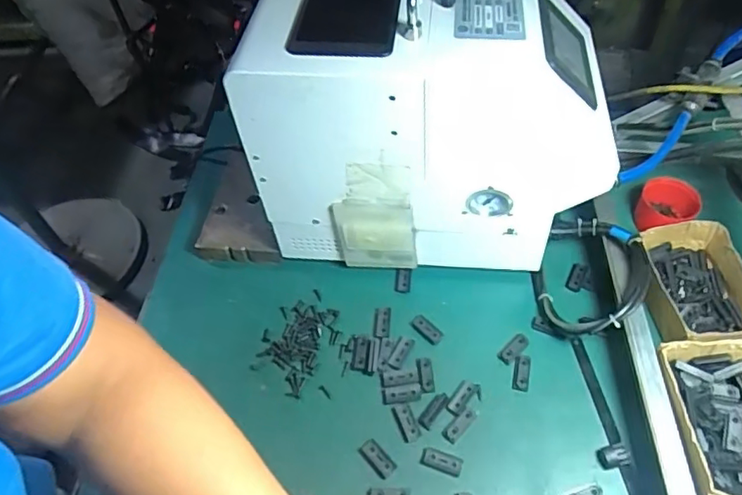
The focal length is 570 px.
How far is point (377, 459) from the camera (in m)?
0.525
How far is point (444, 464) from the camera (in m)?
0.519
